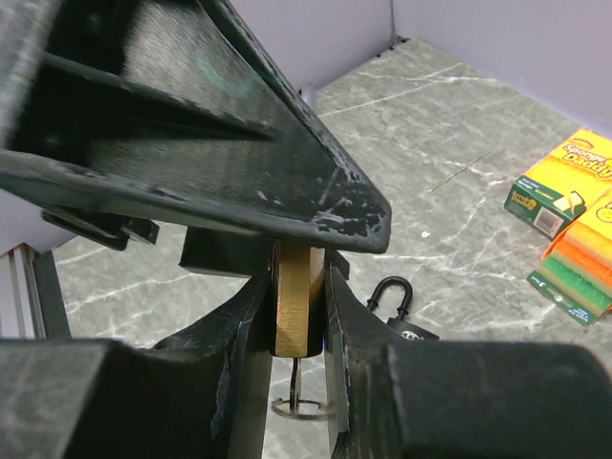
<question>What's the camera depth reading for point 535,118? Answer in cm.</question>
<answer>52.0</answer>
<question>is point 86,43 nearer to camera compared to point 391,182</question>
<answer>Yes.</answer>
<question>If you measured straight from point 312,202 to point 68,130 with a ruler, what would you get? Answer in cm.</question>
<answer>5.3</answer>
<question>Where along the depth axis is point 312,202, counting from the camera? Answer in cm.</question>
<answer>8.7</answer>
